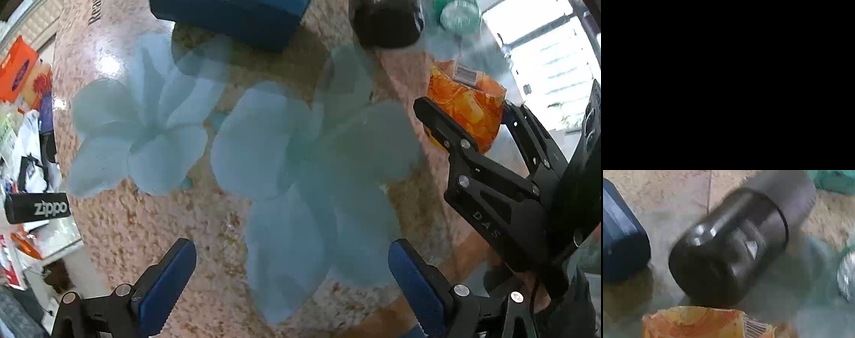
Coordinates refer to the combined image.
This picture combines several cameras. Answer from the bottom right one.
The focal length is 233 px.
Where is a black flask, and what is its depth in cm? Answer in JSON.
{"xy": [741, 242], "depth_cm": 17.0}
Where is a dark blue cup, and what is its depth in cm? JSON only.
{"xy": [606, 229], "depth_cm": 19.6}
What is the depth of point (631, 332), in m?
0.19
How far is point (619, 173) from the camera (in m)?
0.42
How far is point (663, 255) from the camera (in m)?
0.25
